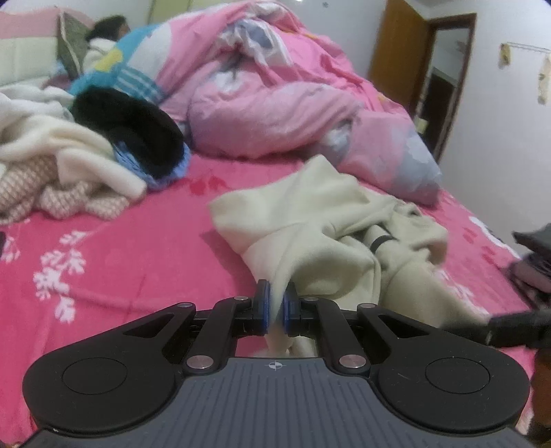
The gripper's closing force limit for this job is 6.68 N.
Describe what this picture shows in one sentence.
A black gripper is in front of a cream-coloured cloth on a bed with a pink patterned sheet, with heaped bedding and clothes around it and a doorway behind.

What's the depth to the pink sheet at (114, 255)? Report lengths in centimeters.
28.0

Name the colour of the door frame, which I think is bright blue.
It's brown, not blue.

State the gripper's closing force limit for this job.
6.68 N

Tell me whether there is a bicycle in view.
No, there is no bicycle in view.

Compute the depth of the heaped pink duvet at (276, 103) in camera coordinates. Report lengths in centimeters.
61.7

